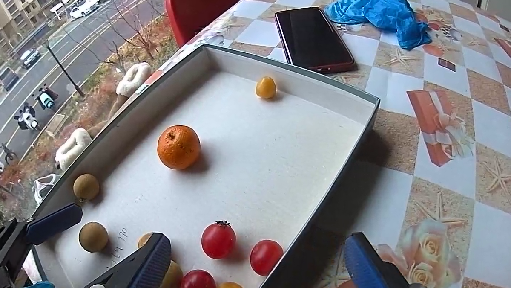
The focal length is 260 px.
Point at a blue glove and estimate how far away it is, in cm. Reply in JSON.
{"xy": [383, 13], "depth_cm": 28.6}
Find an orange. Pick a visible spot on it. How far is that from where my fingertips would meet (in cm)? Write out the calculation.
Where the fingertips would meet: at (258, 240), depth ≈ 12.9 cm
Orange: at (178, 147), depth ≈ 20.2 cm
Ahead = object depth - fingertip depth = 20.2 - 12.9 = 7.3 cm
Right of the fingertips ≈ -6.3 cm
Down from the fingertips ≈ -5.3 cm
Total distance = √(ahead² + right² + down²) = √(7.3² + (-6.3)² + (-5.3)²) = 11.0 cm
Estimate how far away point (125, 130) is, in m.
0.250
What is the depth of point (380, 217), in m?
0.174
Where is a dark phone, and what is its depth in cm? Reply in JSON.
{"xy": [312, 39], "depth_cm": 29.5}
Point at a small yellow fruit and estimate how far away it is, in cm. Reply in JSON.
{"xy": [265, 88], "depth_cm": 24.5}
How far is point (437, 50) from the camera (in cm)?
26.5
